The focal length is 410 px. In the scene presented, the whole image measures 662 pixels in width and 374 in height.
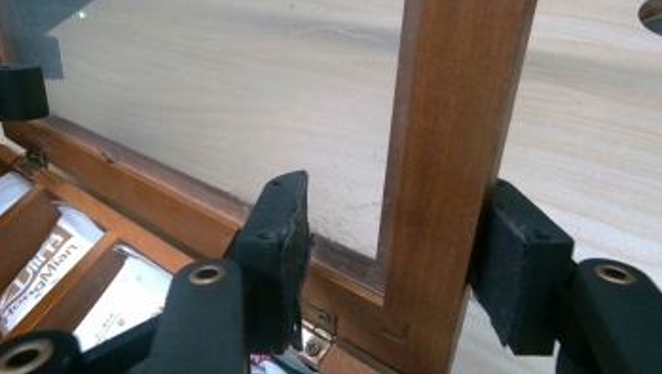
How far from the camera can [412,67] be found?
0.07 metres

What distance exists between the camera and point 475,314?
15.5 cm

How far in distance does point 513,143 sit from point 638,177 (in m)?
0.05

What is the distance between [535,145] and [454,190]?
0.459 feet

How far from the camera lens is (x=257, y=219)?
0.08 metres

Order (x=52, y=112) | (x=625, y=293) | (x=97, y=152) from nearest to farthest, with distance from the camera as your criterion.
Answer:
(x=625, y=293) → (x=97, y=152) → (x=52, y=112)

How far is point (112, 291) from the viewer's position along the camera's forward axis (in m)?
0.15

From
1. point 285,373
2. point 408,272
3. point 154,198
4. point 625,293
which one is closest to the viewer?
point 625,293

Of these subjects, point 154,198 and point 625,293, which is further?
point 154,198

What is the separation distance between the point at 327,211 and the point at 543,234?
4.8 centimetres

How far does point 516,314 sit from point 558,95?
0.17 meters

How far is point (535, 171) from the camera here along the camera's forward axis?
0.18 meters

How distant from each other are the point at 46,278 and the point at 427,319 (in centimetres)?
17.0

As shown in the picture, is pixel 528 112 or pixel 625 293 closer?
pixel 625 293

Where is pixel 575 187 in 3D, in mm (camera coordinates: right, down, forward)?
(106, 0, 173)

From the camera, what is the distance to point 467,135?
0.232ft

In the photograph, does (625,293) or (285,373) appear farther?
(285,373)

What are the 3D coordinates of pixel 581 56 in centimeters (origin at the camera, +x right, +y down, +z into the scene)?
(13.7, -7.2, 21.7)

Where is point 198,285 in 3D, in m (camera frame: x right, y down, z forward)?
(-0.021, 0.015, 0.066)

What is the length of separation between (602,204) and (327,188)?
13.2 cm

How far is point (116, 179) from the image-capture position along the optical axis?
17.3 cm

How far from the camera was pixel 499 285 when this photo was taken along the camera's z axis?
7.6cm

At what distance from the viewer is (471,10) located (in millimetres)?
63
